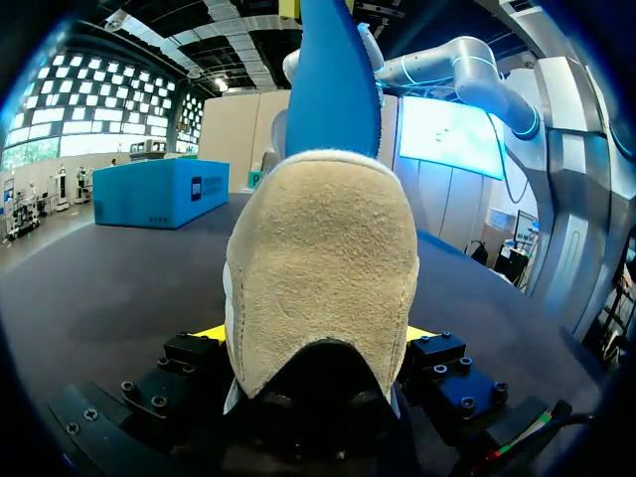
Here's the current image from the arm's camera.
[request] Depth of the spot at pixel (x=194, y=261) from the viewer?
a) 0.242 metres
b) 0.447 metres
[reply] a
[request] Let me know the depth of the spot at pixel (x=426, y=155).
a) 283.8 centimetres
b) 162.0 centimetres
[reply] b
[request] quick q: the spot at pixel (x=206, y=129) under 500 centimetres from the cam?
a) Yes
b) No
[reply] a
